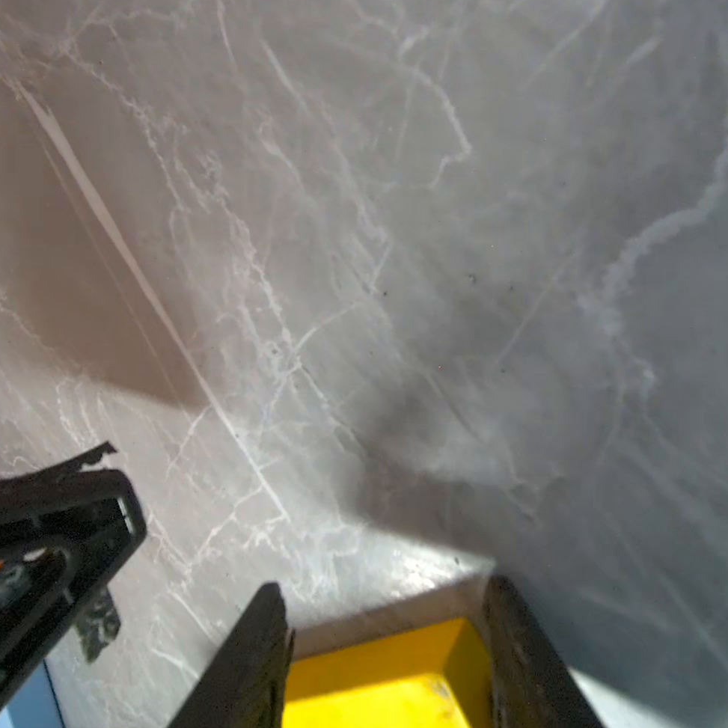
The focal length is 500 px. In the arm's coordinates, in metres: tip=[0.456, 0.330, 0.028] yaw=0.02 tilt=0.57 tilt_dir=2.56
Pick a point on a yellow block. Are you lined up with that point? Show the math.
Yellow block: at (384, 713)
Going straight down, the gripper lands at: (415, 576)
Offset right in the picture ≈ 0.001 m
Offset up in the picture ≈ -0.017 m
Picture right, in the arm's axes = (cos(yaw), sin(yaw)) = (cos(0.02), sin(0.02)) = (1.000, 0.020)
Picture up, in the arm's axes = (-sin(yaw), cos(yaw)) = (-0.020, 1.000)
Move = offset right × picture right + offset up × picture up = 0.001 × (1.000, 0.020) + (-0.017) × (-0.020, 1.000) = (0.001, -0.017) m
Goal = tip + move = (0.456, 0.330) + (0.001, -0.017) = (0.457, 0.313) m
Length of the move = √(0.001² + (-0.017)²) = 0.017 m
Lined up (within 0.02 m)? 0.017 < 0.02, so yes
